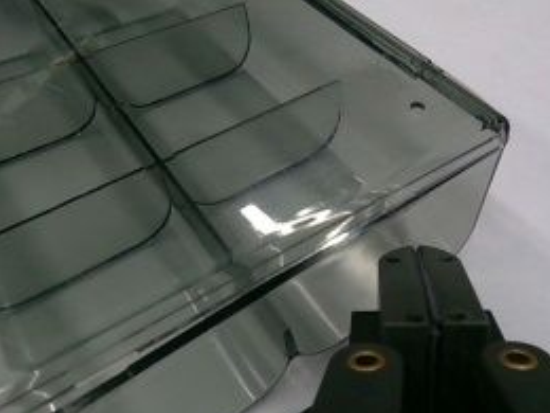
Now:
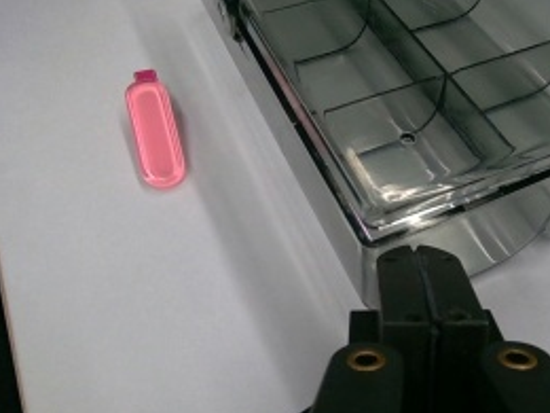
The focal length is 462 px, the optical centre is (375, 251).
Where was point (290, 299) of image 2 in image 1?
out of view
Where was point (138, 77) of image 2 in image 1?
out of view
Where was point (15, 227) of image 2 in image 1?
out of view
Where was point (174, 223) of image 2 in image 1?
out of view
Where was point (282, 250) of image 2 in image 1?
out of view
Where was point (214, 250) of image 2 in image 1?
out of view
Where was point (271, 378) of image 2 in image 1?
out of view
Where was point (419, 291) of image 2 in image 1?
on the gripper
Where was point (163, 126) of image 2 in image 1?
out of view
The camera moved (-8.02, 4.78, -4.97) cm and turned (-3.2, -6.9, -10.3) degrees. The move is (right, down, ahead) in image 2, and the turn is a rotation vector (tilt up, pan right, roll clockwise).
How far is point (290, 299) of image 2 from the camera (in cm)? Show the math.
Same point in image 1: out of view, so can't triangulate
Depth ≈ 14.2 cm
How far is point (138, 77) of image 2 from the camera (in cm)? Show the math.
Same point in image 1: out of view, so can't triangulate
Depth ≈ 17.3 cm
